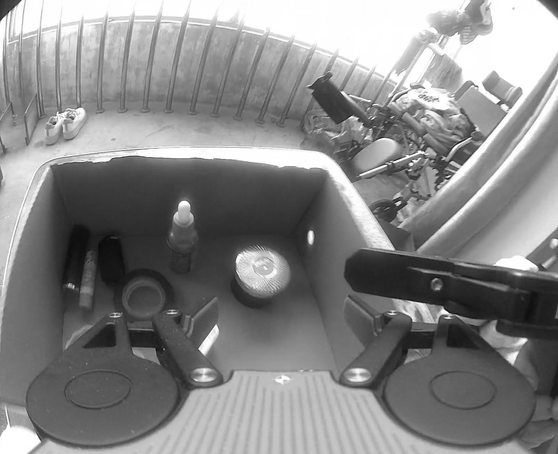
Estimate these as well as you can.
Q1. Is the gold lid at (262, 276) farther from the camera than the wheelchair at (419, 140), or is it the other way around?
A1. the wheelchair

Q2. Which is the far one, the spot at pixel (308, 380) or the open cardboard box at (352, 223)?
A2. the open cardboard box at (352, 223)

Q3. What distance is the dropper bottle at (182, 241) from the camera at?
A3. 0.233 metres

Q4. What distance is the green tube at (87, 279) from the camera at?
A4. 0.206 metres

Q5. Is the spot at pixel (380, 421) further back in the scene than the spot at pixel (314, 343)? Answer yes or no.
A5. no

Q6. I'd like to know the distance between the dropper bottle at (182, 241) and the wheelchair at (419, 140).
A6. 1.223 metres

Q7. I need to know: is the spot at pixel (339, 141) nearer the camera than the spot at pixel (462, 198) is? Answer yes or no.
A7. no

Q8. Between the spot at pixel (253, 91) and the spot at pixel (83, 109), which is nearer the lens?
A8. the spot at pixel (83, 109)

